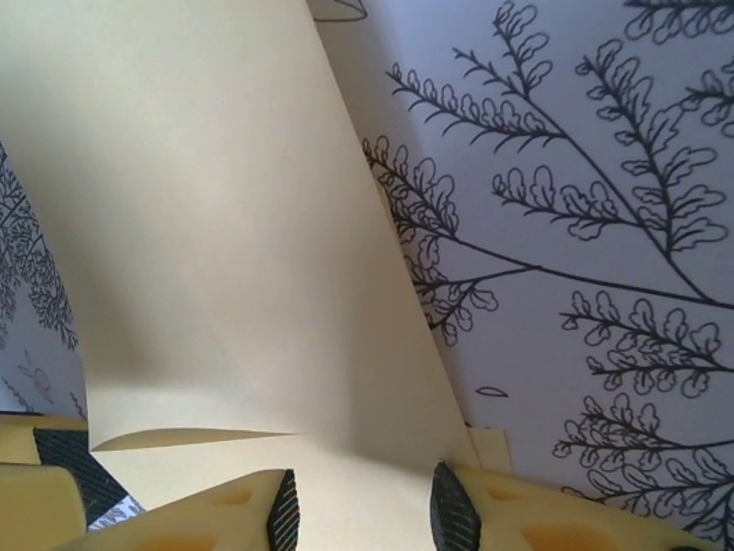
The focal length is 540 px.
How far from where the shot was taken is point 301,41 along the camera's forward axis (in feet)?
0.278

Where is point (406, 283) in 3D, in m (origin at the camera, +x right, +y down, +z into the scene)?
(0.006, 0.001, 0.086)

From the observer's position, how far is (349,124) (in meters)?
0.084

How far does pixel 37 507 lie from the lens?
0.092 meters

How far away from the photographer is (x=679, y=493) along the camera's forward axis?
71mm

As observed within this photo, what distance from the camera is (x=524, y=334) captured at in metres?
0.077

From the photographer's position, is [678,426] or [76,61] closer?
[678,426]

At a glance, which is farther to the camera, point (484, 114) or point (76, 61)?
point (76, 61)

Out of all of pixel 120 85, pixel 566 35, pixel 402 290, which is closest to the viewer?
pixel 566 35

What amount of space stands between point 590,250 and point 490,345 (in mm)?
21

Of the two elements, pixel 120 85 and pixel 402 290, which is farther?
pixel 120 85

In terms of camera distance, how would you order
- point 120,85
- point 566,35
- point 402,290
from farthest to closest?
1. point 120,85
2. point 402,290
3. point 566,35

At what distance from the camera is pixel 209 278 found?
108 millimetres

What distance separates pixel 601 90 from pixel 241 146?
59 mm

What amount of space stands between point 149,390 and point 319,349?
0.055 m

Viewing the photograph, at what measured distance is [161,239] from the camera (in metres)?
0.113

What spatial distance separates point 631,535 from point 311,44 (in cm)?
8.2

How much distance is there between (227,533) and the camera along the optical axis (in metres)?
0.067

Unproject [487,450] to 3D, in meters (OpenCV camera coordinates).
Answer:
(0.019, 0.028, 0.085)

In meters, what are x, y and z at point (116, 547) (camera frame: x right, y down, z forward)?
(-0.030, 0.033, 0.063)

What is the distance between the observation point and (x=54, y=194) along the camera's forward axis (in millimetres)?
132

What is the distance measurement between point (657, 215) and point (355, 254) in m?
0.045

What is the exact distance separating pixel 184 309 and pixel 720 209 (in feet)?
0.319
